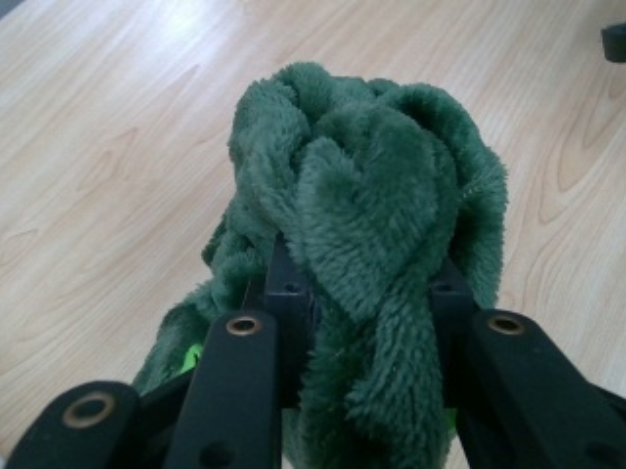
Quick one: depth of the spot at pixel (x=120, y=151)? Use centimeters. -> 30.4 centimetres from the camera.
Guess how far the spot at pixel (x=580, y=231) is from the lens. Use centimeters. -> 26.2 centimetres, roughly.
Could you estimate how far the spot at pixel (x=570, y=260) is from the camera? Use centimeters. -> About 25.6 centimetres from the camera.
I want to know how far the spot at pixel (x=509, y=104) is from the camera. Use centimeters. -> Looks like 30.1 centimetres.
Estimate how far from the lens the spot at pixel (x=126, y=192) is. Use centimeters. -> 29.1 centimetres or so.
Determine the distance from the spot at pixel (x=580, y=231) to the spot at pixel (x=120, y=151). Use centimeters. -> I'd say 31.2 centimetres.
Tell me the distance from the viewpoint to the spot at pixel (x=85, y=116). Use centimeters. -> Approximately 31.8 centimetres.
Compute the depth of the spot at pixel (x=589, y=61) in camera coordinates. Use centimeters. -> Approximately 31.1 centimetres.
